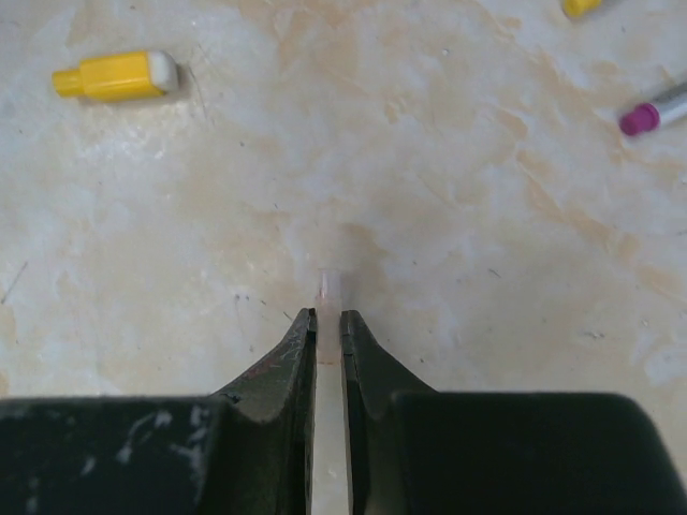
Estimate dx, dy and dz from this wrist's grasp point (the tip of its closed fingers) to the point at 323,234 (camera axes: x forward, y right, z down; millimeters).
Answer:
(10, -4, -30)

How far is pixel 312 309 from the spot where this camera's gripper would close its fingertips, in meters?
0.008

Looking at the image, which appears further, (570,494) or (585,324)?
(585,324)

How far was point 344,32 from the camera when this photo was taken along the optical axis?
0.152 meters

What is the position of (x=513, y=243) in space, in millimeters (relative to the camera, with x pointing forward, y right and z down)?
(159, 65, -7)

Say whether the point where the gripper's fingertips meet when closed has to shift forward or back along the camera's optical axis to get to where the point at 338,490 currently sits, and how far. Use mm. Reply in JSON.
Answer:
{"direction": "forward", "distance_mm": 21}

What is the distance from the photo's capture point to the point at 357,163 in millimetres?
157

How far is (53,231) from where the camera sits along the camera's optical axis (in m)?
0.160

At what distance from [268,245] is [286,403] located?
0.097m

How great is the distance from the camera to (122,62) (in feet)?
0.470

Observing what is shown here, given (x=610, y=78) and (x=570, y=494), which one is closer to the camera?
(x=570, y=494)

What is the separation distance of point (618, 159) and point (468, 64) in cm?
6.7

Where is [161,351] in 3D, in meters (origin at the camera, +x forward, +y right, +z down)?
(0.164, -0.071, 0.036)

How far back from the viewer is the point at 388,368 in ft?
0.306

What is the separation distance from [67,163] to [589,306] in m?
0.207

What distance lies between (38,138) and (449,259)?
162 mm

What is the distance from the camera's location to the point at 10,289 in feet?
0.532

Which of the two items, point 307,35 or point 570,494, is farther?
point 307,35

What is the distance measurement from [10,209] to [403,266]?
152 millimetres

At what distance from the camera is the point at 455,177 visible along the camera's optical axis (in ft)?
0.515

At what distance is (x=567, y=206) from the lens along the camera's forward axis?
158mm

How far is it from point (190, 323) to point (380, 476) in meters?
0.126

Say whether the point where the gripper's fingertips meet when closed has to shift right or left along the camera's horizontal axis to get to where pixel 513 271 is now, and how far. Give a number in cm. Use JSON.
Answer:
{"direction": "right", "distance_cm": 6.9}

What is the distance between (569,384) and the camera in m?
0.165

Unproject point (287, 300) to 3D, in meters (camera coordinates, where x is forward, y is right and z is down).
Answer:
(0.162, -0.022, 0.015)
